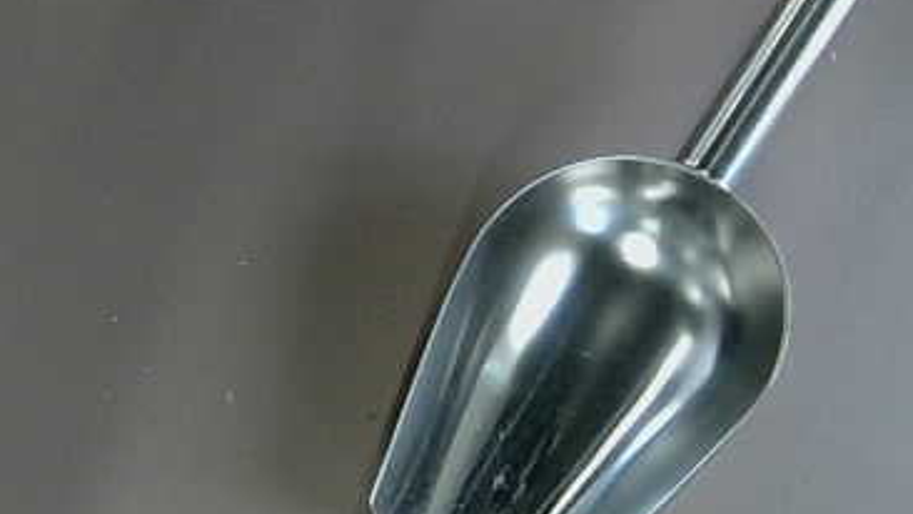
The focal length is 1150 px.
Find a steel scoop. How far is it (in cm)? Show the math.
Location: (609, 335)
Edge pixels: (577, 165), (787, 330)
Size in the image = sqrt((787 - 577)^2 + (330 - 165)^2) = 267 px
Physical size: about 7.8 cm
Depth = focal length * physical size / size in the image = 1150 * 7.8 / 267 = 33.6 cm
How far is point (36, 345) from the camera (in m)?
0.360
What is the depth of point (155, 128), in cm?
36.2
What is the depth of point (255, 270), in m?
0.365
